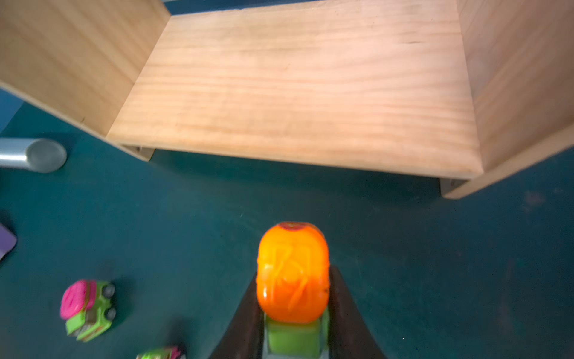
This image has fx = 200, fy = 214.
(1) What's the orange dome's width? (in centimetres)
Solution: Approximately 2.5cm.
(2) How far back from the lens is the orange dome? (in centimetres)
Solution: Approximately 6.9cm.
